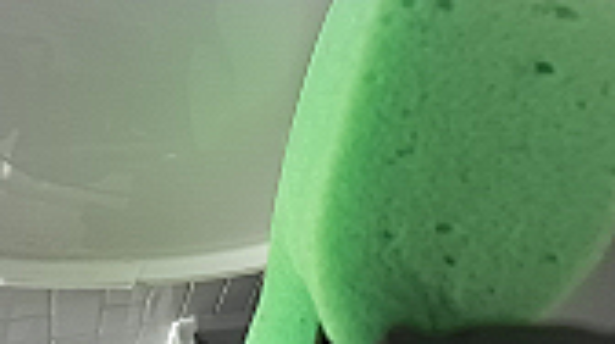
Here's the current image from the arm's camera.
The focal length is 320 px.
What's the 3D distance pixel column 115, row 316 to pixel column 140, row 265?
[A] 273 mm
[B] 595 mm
B
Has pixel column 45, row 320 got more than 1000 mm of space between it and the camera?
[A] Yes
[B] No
B
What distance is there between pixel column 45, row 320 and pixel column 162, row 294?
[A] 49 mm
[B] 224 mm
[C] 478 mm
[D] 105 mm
B
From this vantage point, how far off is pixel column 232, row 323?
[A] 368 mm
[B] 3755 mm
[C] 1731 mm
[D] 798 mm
D
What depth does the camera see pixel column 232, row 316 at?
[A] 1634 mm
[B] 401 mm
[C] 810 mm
C
